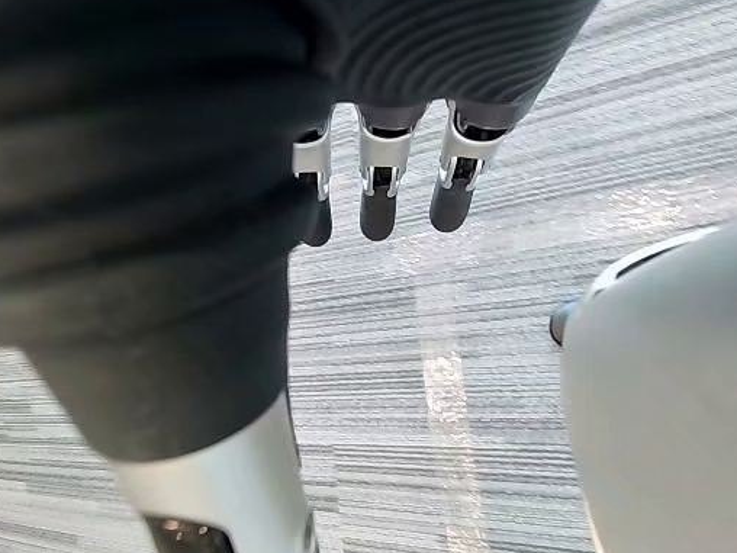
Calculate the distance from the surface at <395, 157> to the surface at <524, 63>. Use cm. Around 6.9 centimetres, point to point.
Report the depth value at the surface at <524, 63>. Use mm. It's 89 millimetres away.
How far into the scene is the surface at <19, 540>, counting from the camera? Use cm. 98.3 centimetres or so.
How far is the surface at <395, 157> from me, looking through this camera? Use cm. It's 15.5 centimetres away.
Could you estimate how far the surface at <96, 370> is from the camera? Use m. 0.059 metres or so.
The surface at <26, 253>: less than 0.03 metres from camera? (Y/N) N
